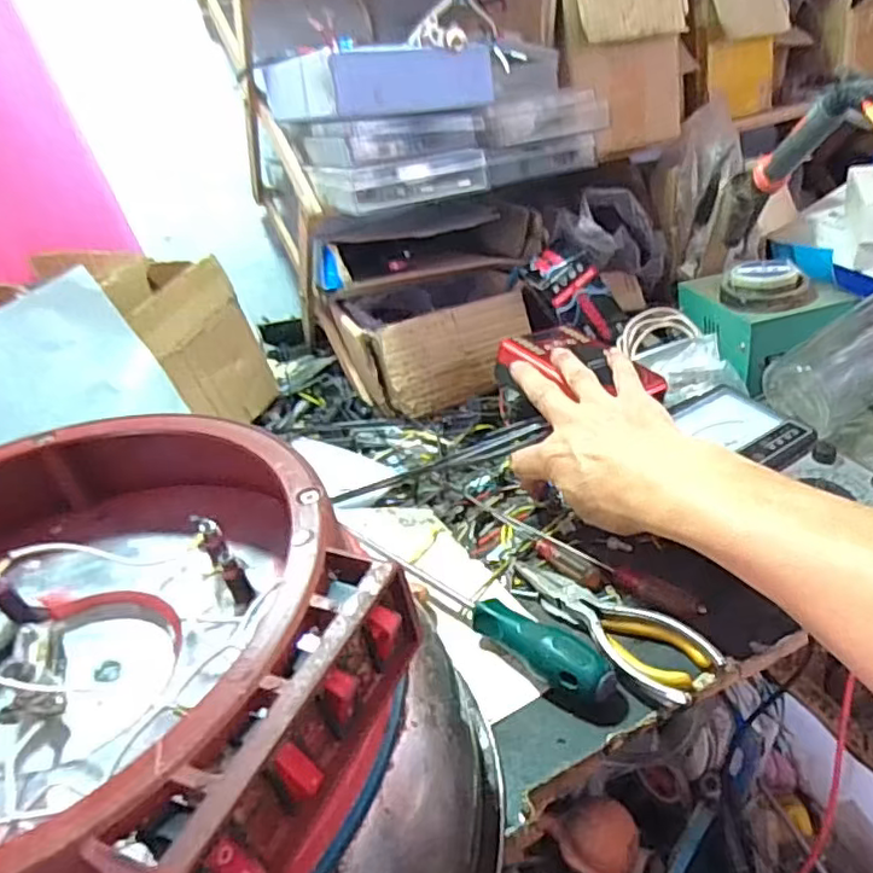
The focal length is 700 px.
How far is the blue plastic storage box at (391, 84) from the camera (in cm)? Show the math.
Edges: (264, 88), (493, 74)
Actual size across the line of sight: about 18.4 cm
Size in pixels = sqrt((493 - 264)^2 + (88 - 74)^2) = 229 px
Distance from the camera = focal length * actual size / size in pixels = 700 * 18.4 / 229 = 56.2 cm
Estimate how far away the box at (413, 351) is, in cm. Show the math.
Edges: (340, 364), (529, 325)
Actual size across the line of sight: about 18.6 cm
Size in pixels = sqrt((529 - 340)^2 + (364 - 325)^2) = 193 px
Distance from the camera = focal length * actual size / size in pixels = 700 * 18.6 / 193 = 67.5 cm
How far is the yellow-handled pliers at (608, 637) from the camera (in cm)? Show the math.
Edges: (519, 562), (688, 704)
Actual size across the line of sight: about 13.5 cm
Size in pixels = sqrt((688 - 519)^2 + (704 - 562)^2) = 221 px
Distance from the camera = focal length * actual size / size in pixels = 700 * 13.5 / 221 = 42.8 cm
